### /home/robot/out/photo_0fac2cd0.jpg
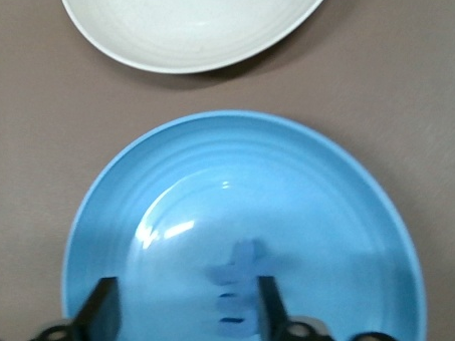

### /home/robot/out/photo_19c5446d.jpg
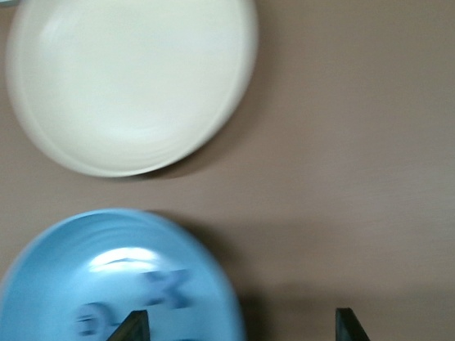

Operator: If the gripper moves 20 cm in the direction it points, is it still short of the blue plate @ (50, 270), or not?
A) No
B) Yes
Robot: A
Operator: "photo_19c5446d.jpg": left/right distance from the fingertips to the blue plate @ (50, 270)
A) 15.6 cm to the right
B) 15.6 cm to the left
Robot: B
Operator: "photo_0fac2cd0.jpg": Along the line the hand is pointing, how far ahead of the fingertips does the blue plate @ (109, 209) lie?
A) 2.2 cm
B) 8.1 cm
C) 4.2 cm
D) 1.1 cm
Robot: B
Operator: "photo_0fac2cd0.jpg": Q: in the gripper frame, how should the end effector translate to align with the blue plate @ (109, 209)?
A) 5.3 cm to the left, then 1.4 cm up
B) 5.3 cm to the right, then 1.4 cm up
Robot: A
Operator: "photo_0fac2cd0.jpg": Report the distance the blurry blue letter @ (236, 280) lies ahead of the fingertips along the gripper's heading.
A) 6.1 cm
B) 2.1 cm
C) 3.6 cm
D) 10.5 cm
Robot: A
